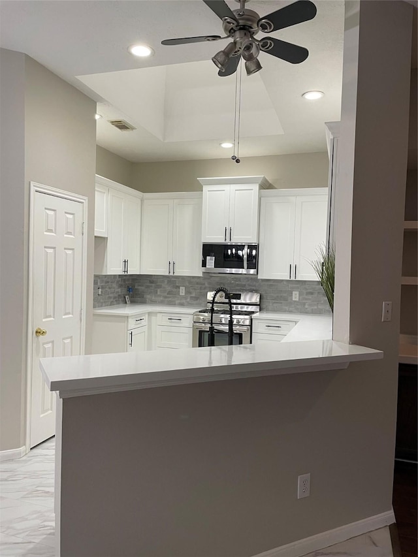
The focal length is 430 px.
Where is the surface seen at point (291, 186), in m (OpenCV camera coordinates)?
(1.07, -1.20, 5.56)

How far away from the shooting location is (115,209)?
518 cm

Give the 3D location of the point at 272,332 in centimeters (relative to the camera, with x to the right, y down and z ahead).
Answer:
(75, 64, 507)

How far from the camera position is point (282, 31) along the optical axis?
2.72 meters

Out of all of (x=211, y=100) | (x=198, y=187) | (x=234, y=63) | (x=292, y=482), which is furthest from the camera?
(x=198, y=187)

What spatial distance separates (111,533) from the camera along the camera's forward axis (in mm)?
1680

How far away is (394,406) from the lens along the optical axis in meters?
2.41

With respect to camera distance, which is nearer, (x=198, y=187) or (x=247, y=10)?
(x=247, y=10)

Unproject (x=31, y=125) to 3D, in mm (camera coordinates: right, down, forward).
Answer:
(-1328, -1145, 3209)

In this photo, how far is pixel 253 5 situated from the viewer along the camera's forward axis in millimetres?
2498

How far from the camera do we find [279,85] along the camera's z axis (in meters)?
3.47

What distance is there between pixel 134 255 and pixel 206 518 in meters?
4.23

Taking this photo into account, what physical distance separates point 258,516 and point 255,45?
2384 mm

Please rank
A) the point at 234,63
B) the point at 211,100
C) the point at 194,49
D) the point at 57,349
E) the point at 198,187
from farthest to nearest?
1. the point at 198,187
2. the point at 211,100
3. the point at 57,349
4. the point at 194,49
5. the point at 234,63

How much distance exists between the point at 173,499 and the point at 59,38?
9.48 ft

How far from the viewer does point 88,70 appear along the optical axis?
336 centimetres

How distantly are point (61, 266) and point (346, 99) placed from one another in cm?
251

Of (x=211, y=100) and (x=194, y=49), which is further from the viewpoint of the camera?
(x=211, y=100)

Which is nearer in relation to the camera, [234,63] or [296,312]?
[234,63]

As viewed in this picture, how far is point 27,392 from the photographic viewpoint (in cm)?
325

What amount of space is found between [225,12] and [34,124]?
182 centimetres

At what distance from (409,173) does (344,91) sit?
4.50 ft

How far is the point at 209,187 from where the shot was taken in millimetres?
5457
